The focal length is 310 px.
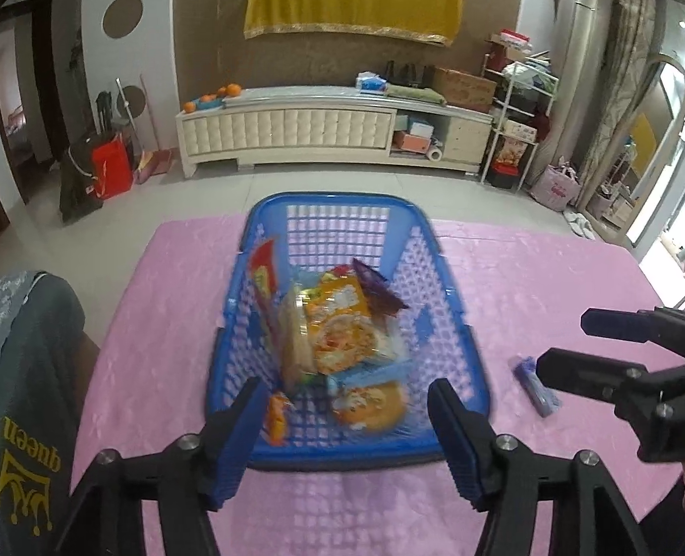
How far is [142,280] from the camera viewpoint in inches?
14.95

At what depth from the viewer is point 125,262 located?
40.34 inches

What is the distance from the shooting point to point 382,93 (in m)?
1.35

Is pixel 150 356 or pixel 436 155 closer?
pixel 150 356

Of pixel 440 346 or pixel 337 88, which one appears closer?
pixel 440 346

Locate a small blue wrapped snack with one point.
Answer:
(535,386)

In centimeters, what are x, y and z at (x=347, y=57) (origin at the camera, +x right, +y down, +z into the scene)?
(2.5, -128.3, 142.3)

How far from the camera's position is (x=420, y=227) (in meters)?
0.30

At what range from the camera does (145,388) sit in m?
0.27

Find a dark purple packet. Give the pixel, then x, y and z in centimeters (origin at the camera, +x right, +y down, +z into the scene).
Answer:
(376,289), at (3.5, 1.2, 31.5)

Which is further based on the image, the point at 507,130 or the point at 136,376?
the point at 507,130

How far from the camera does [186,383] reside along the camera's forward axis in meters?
0.28

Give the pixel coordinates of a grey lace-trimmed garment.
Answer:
(9,366)

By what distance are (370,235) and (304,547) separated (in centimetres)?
32.8

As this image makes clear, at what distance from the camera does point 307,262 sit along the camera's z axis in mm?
361

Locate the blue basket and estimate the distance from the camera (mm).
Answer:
(341,458), 139 mm

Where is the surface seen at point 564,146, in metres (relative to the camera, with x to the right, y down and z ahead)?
(1.394, -0.875, 1.423)

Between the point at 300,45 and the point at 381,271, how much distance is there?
65.32 inches

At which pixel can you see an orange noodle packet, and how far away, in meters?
(339, 329), 0.285 meters

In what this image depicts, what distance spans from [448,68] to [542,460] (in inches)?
80.47

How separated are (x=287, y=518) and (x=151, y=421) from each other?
0.562 feet

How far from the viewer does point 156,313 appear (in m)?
0.34
